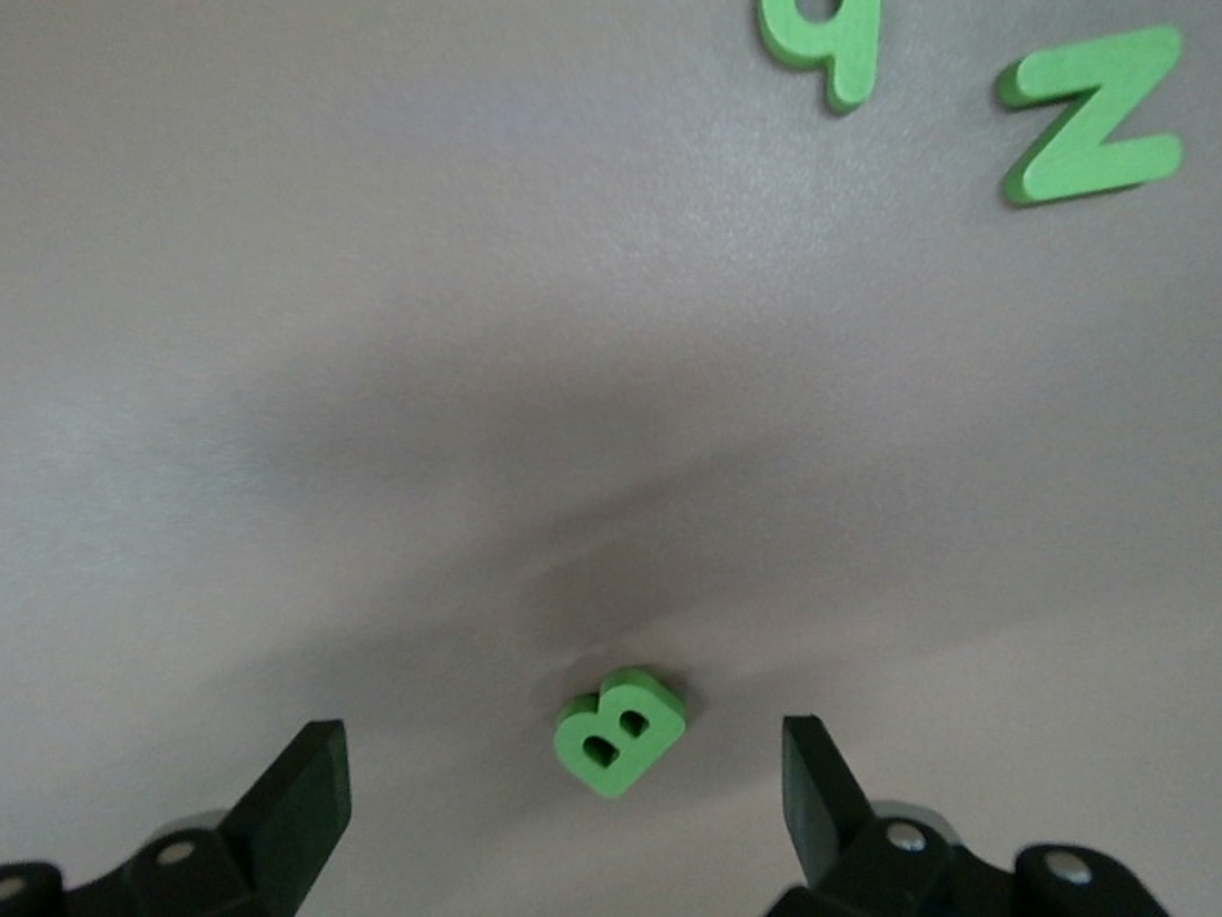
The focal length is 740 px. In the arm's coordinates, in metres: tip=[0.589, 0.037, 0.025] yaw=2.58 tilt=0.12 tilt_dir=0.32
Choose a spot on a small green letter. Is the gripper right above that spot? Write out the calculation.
Small green letter: at (613, 734)
Where the gripper would land: (581, 666)
Gap right in the image: about 0.008 m
Gap up in the image: about -0.017 m
Image right, in the arm's axes = (cos(yaw), sin(yaw)) = (cos(2.58), sin(2.58)) = (-0.846, 0.533)
Image up, in the arm's axes = (-sin(yaw), cos(yaw)) = (-0.533, -0.846)
Move = gap right * image right + gap up * image up = 0.008 * (-0.846, 0.533) + (-0.017) * (-0.533, -0.846) = (0.002, 0.019) m
Goal = tip + move = (0.589, 0.037) + (0.002, 0.019) = (0.591, 0.056) m
Length of the move = sqrt(0.002^2 + 0.019^2) = 0.019 m
Lined up (within 0.02 m)? 0.019 < 0.02, so yes
